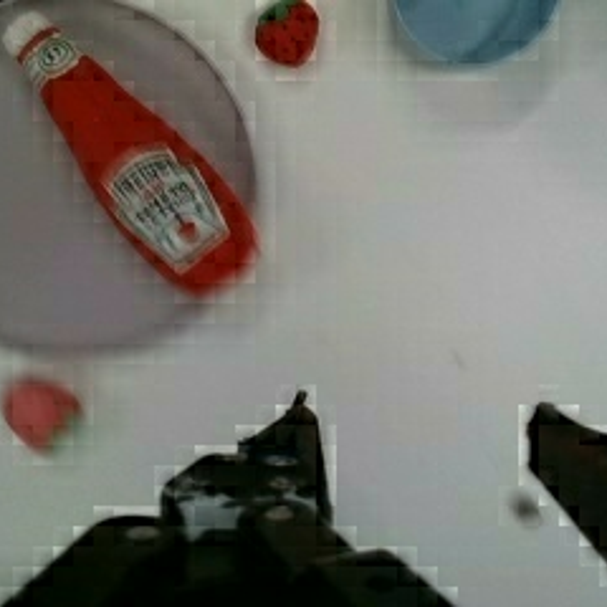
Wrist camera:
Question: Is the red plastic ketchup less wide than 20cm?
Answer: yep

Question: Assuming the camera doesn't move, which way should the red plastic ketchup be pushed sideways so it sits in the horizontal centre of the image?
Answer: right

